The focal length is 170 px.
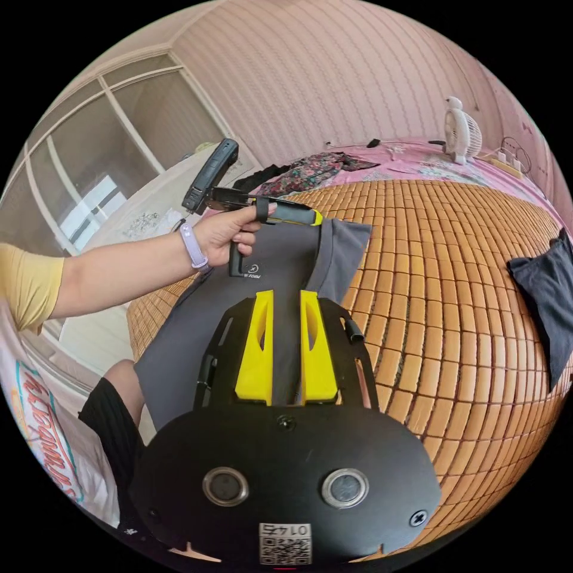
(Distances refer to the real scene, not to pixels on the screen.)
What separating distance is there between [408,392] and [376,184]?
53.2cm

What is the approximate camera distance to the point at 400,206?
300 mm

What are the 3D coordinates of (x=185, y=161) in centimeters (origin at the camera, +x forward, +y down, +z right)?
(101.0, -108.8, -85.6)

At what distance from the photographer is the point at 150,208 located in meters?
0.876

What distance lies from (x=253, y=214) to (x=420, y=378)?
0.266 meters

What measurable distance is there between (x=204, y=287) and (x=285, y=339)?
0.996 feet

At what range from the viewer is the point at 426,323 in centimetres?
15.8

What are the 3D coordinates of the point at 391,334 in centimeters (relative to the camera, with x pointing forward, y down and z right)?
(17.1, 5.0, 12.1)

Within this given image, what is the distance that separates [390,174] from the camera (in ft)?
1.407

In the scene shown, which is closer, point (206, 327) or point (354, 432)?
point (354, 432)

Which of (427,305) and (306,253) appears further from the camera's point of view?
(306,253)

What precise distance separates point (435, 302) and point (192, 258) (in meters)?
0.314

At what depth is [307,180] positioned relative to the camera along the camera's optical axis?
58.3cm

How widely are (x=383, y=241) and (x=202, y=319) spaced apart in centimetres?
39.3

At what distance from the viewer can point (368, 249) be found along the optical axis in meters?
0.267

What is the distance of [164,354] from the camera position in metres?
0.320

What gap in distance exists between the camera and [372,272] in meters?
0.236

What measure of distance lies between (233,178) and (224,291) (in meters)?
1.501

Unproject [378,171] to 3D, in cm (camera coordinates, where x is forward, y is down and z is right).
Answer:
(47.0, -43.5, 33.0)

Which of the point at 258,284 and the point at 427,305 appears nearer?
the point at 427,305

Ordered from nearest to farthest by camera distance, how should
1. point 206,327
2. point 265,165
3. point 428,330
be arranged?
1. point 428,330
2. point 206,327
3. point 265,165

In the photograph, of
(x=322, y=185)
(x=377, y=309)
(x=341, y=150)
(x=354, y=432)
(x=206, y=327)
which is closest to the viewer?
(x=354, y=432)

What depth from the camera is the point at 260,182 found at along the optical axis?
3.621 ft
